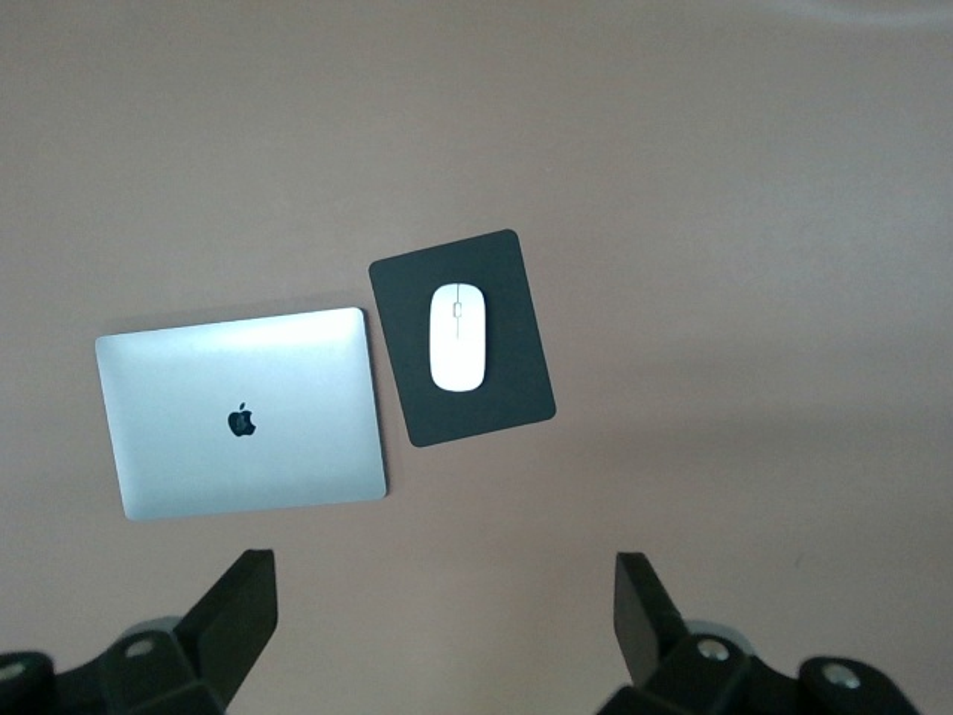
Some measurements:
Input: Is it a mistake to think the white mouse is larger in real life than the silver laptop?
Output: yes
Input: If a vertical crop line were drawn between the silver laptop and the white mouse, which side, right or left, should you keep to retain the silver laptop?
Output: left
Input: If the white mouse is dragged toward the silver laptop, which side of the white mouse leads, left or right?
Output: left
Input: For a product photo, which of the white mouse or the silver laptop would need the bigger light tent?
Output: the silver laptop
